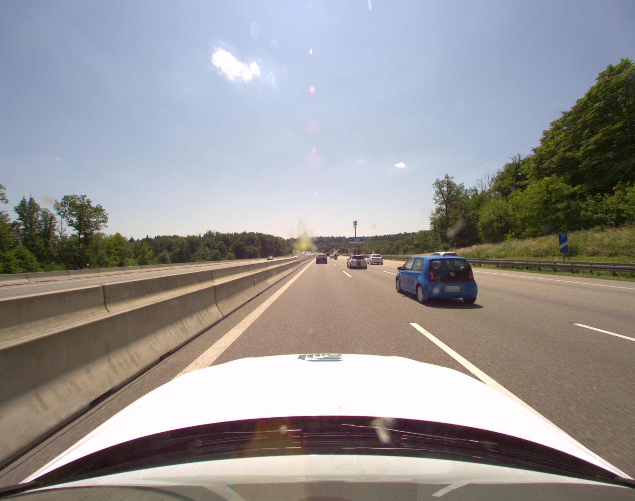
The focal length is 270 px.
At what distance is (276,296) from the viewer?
9.87m

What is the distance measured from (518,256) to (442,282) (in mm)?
28103

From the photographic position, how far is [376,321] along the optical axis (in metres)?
6.02

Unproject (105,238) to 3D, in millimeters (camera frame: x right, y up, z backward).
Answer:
(-58240, 3337, -74371)

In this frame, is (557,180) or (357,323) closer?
(357,323)

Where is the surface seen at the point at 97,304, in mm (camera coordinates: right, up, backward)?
(-4698, -1139, -5789)

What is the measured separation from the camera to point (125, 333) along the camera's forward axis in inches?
137

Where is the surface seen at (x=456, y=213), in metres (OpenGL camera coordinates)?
(34.26, 8.90, -67.22)

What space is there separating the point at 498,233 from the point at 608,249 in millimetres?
26616

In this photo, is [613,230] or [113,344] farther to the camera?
[613,230]

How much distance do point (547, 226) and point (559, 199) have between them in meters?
6.72

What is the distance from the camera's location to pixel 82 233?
67866 mm

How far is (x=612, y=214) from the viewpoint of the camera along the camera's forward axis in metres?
23.7

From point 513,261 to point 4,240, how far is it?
228ft

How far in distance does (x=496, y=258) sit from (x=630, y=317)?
2820 cm

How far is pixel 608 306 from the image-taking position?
7.61m

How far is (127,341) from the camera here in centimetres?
348

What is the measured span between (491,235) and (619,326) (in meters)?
46.4

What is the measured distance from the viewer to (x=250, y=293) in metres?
9.27

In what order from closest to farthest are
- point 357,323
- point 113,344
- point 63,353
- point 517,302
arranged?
1. point 63,353
2. point 113,344
3. point 357,323
4. point 517,302

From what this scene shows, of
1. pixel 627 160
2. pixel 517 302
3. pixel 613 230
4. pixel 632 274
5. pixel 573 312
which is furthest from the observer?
pixel 627 160

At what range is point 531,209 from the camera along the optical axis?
107 feet
